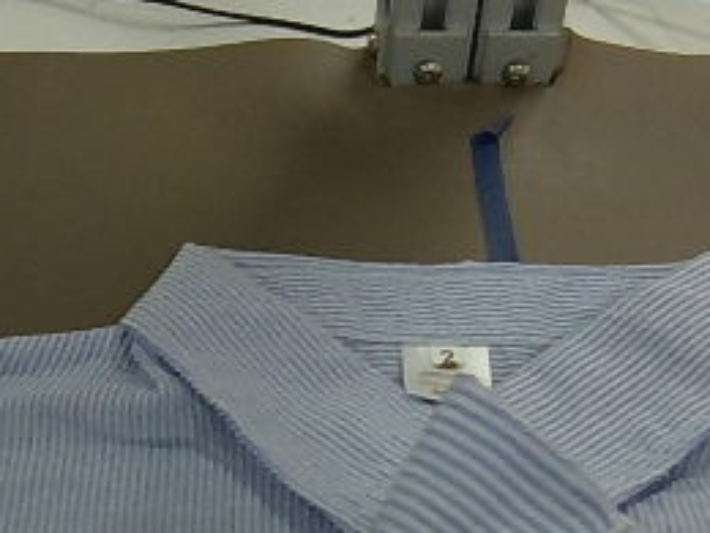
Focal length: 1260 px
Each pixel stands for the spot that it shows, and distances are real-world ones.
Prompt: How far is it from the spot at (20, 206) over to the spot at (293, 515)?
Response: 155 mm

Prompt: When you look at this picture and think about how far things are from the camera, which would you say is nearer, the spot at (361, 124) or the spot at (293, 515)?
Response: the spot at (293, 515)

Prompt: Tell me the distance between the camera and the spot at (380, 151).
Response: 448 mm

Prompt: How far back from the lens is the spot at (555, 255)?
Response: 414 mm

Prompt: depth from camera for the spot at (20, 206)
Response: 417 mm

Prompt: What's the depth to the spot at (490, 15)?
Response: 454 mm

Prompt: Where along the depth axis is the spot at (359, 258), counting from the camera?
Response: 407 mm

